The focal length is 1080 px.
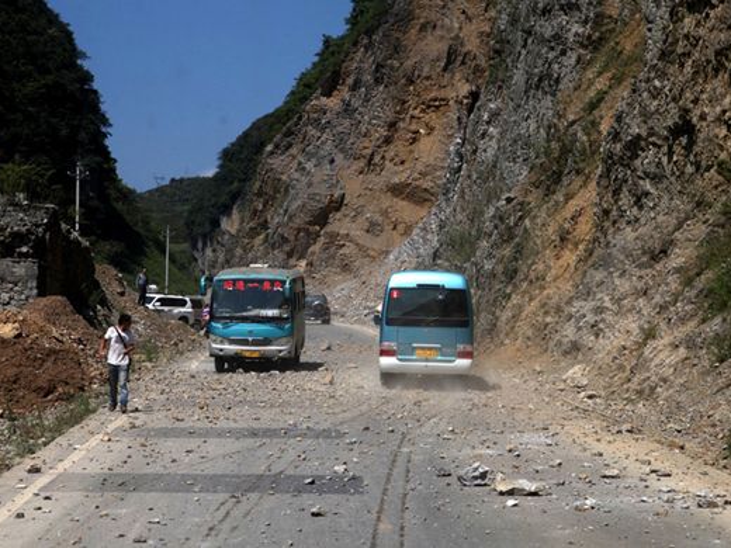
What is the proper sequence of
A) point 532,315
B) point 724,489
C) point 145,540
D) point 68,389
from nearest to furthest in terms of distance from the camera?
point 145,540 < point 724,489 < point 68,389 < point 532,315

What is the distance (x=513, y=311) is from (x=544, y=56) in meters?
14.1

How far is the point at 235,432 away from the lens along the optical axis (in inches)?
568

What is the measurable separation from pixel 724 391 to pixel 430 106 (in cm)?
6191

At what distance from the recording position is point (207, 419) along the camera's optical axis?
15825mm

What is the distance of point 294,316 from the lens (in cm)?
2665

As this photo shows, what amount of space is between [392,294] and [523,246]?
476 inches

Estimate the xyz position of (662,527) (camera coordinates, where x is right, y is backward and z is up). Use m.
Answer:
(2.40, -8.65, -2.05)

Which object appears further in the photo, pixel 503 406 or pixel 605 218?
pixel 605 218

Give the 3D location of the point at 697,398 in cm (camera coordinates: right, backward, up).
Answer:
(481, -1549, -180)

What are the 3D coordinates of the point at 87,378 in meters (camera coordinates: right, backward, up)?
(-5.54, -21.62, -2.09)

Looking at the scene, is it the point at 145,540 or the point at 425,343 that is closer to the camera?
the point at 145,540

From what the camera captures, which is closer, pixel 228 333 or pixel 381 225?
pixel 228 333

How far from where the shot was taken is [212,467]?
1154 cm

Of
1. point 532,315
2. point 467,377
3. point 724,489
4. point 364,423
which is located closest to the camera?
point 724,489

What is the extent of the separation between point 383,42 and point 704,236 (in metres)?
60.3

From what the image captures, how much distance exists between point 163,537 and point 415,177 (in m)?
66.9

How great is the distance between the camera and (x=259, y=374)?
2526 centimetres

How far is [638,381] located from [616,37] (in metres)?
20.4

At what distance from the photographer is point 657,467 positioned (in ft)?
37.6

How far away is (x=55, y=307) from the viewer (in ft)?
94.5

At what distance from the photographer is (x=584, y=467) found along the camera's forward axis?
11625mm

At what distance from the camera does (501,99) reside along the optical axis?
50.7 meters
